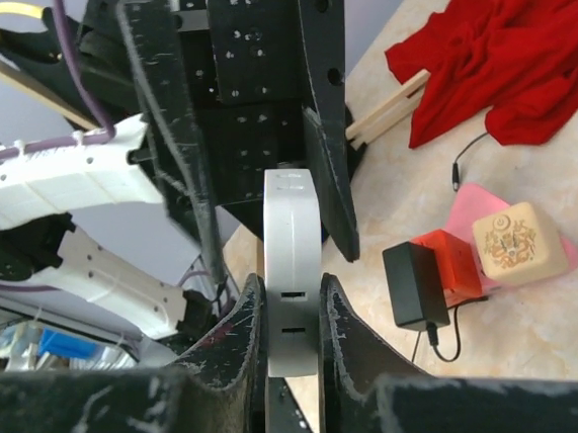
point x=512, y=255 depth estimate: 0.35 m
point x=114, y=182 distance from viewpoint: 0.36 m
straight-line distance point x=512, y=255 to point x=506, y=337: 0.11 m
